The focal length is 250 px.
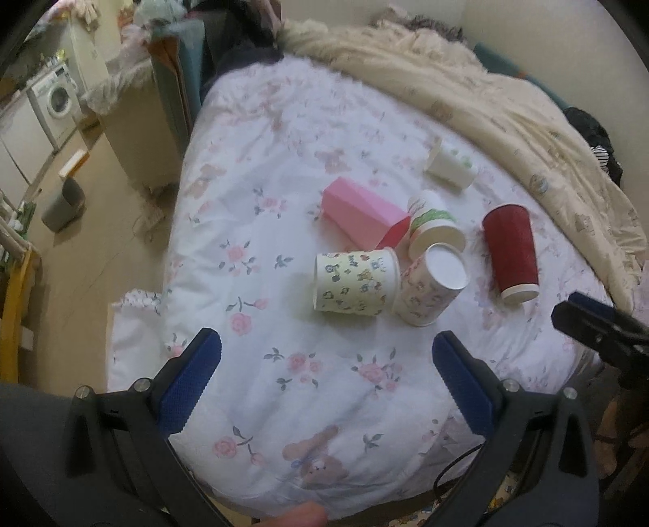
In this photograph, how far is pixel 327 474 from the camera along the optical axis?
0.157 m

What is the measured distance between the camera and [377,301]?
21.2 cm

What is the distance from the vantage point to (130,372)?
1.397ft

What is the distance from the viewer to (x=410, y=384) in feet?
0.719

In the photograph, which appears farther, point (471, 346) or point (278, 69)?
point (278, 69)

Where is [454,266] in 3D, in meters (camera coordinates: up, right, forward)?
(-0.006, 0.124, 0.221)

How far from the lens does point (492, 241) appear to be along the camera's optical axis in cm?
30.6

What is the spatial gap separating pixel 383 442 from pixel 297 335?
0.432ft

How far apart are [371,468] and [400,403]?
71 mm

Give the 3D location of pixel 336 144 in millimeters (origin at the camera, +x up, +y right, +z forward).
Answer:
(198, 18, 398)

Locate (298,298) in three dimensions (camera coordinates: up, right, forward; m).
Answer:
(-0.038, -0.027, 0.250)

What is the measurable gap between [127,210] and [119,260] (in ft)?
0.838

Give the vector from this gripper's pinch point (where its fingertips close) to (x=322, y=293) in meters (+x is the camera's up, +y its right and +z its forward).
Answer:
(0.007, -0.003, 0.080)

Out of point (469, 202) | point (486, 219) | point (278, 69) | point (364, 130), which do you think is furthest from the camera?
point (278, 69)

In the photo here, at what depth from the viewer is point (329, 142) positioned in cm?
39.9

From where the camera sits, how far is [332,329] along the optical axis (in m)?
0.239

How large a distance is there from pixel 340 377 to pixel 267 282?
0.387 feet

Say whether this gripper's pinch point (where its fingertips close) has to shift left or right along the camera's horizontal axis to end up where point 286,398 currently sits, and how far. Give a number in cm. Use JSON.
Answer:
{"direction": "left", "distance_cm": 3.4}

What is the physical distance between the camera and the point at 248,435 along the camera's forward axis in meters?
0.162

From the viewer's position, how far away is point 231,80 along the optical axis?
452 millimetres

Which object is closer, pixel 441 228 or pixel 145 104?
pixel 441 228

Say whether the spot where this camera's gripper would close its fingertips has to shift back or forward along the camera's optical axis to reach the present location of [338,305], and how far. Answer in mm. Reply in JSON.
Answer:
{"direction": "forward", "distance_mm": 85}

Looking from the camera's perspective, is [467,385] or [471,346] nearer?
[467,385]

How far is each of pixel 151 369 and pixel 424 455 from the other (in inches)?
22.90

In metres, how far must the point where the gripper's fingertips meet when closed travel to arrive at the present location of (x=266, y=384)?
0.110

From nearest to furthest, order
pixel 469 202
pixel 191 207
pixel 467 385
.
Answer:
pixel 467 385 → pixel 191 207 → pixel 469 202

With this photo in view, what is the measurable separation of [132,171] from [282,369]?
3.098 ft
